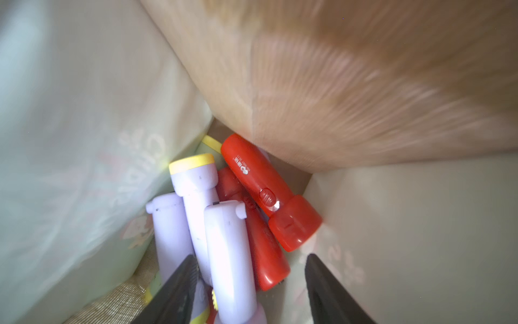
Q1. The gripper tips — how far from the red flashlight @ x=295, y=220? Measure in meters. Digits only.
A1. 0.074

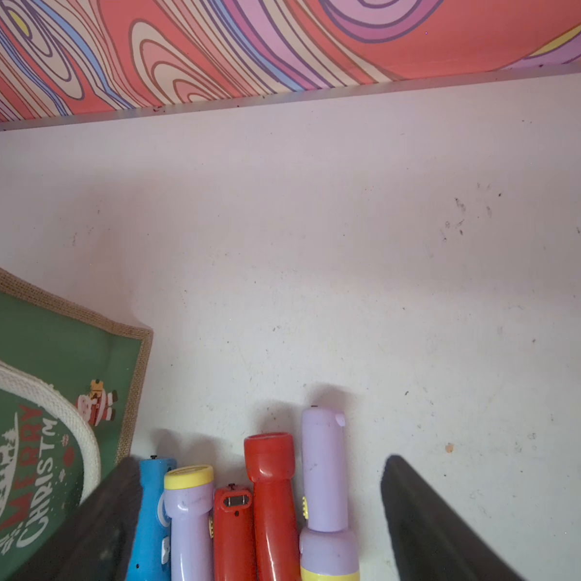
Q2. The gripper tips — how far from the lilac flashlight @ x=328, y=539? Measure in meters. Digits only.
A2. 0.209

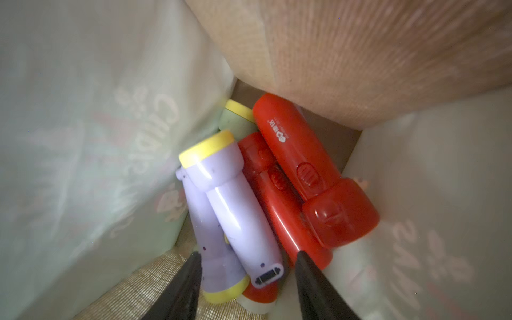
Q3. The gripper tips — how far from the red flashlight @ x=340, y=212? Measure in meters. Digits only.
A3. 0.067

